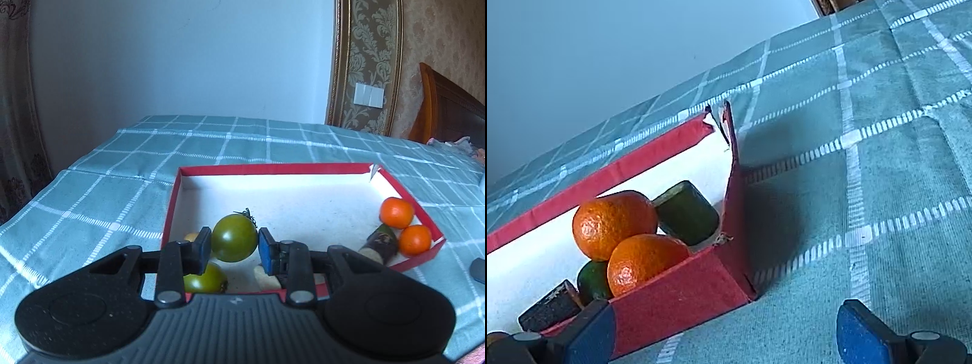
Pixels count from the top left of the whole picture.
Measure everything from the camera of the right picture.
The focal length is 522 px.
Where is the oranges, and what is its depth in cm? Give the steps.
Position in the image: (614, 225)
Edges: (576, 243), (649, 200)
Apparent span = sqrt((649 - 576)^2 + (243 - 200)^2) = 85 px
Physical span ≈ 4.5 cm
Distance = focal length * physical span / apparent span = 522 * 4.5 / 85 = 27.6 cm
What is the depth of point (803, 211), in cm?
27.1
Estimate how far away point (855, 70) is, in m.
0.415
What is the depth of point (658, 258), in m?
0.229
